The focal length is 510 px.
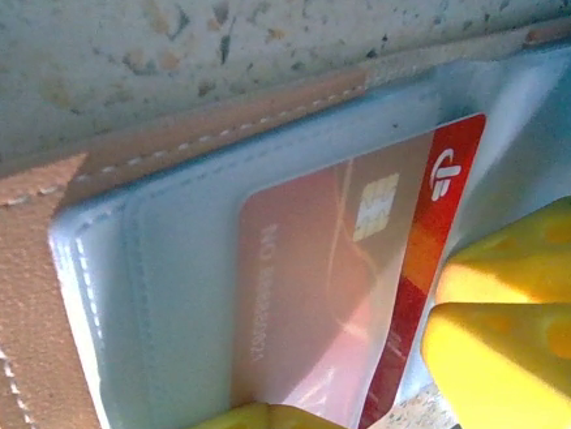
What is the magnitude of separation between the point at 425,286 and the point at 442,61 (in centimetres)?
4.7

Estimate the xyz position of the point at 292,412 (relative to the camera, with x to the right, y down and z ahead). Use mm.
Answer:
(1, 33, 83)

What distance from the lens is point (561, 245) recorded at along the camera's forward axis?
0.373ft

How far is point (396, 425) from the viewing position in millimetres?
176

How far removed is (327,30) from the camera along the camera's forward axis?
7.0 cm

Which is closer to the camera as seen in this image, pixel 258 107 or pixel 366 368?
pixel 258 107

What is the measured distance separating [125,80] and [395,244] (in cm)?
5.6

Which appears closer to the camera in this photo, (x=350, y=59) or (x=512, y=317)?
(x=350, y=59)

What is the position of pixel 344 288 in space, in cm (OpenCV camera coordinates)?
(1.0, 1.3, 8.8)

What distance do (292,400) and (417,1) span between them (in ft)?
0.237

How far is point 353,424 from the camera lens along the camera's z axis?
0.394ft

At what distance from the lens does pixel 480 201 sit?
110mm

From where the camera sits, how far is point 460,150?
0.092 meters

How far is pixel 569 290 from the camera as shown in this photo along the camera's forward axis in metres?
0.110

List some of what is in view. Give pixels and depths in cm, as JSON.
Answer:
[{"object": "red card", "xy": [365, 261], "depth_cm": 8.8}]

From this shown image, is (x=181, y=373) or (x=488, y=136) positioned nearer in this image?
(x=181, y=373)

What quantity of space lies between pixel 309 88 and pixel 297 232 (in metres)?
0.020

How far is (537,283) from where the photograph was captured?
0.112m
